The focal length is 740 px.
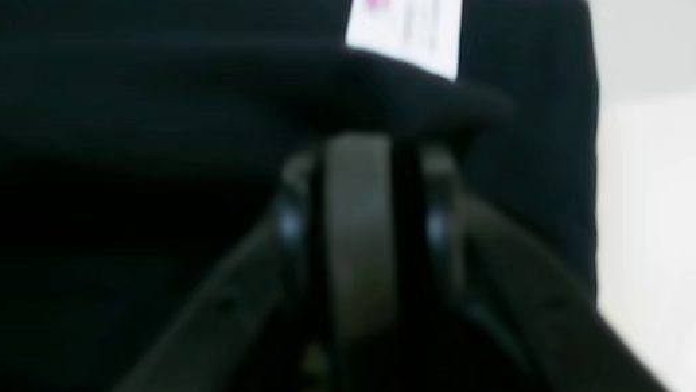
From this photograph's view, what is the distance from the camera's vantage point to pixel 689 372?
254mm

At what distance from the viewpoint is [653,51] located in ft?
0.912

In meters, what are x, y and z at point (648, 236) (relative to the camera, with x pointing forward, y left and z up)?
(0.259, -0.109, -0.015)

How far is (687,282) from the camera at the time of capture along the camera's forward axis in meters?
0.261

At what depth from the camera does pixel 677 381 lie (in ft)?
0.823

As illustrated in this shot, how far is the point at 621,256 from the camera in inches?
9.97

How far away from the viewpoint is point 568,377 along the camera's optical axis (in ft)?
0.225

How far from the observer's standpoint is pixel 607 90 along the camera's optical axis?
0.266 metres

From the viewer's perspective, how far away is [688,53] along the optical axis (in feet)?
0.935

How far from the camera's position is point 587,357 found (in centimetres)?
7.2
